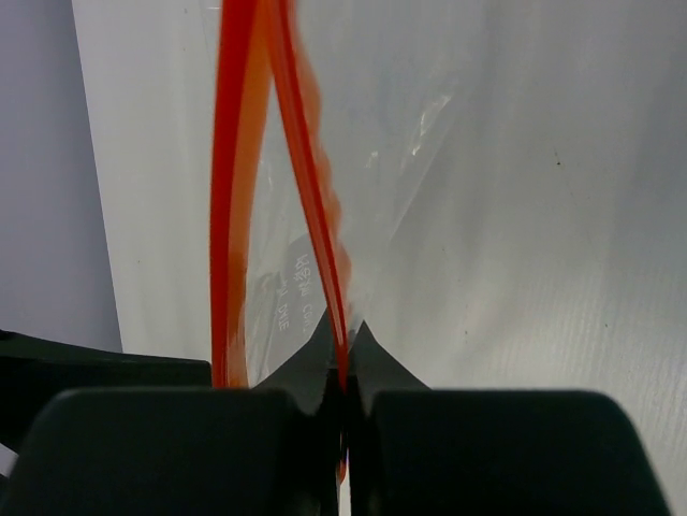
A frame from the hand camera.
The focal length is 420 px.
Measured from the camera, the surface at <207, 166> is 15.0in away.
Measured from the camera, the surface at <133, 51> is 16.7in away.
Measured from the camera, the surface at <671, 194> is 6.8in away.
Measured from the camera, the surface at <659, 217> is 7.0in away.
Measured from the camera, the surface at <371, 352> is 4.0in away.
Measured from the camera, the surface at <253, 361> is 16.0in away.
